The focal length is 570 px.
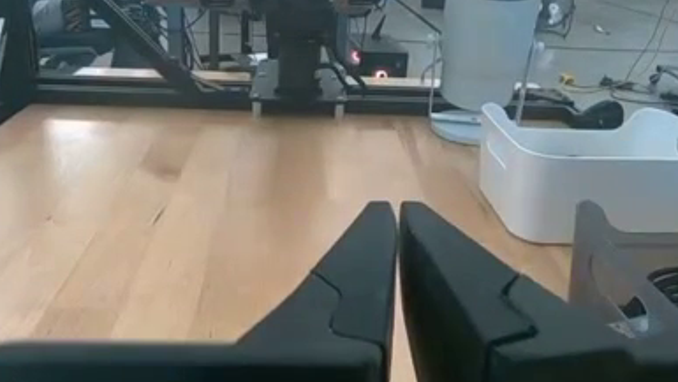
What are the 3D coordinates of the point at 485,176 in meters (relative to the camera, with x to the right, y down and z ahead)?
(0.136, -0.014, 0.537)

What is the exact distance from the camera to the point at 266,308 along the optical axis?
14.90 inches

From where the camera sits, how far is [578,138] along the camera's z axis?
1.868ft

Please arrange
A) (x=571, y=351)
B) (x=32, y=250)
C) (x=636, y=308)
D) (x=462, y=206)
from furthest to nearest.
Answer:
(x=462, y=206), (x=32, y=250), (x=636, y=308), (x=571, y=351)

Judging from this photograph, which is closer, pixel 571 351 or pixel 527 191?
pixel 571 351

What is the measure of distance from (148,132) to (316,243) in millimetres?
292

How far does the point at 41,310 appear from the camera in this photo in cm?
36.0

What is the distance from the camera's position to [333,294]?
72 mm

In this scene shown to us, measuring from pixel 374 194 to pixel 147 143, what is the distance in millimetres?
257

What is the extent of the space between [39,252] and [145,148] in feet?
0.667

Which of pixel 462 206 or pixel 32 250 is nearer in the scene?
pixel 32 250

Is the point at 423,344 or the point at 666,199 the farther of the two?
the point at 666,199

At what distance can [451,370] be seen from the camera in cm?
7.6

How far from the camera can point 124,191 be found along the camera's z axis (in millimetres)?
515

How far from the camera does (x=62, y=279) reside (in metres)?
0.391

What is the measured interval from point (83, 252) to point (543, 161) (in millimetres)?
350

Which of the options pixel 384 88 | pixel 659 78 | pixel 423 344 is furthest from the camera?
pixel 659 78

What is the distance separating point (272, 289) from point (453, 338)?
0.331m

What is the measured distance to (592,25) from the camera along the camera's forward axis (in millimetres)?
3490

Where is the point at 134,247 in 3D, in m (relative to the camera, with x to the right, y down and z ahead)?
(-0.153, 0.042, 0.433)

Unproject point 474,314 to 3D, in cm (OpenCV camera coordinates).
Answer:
(1.6, 1.4, 6.9)

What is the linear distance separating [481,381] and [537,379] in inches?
0.51

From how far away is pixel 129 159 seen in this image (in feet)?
1.884
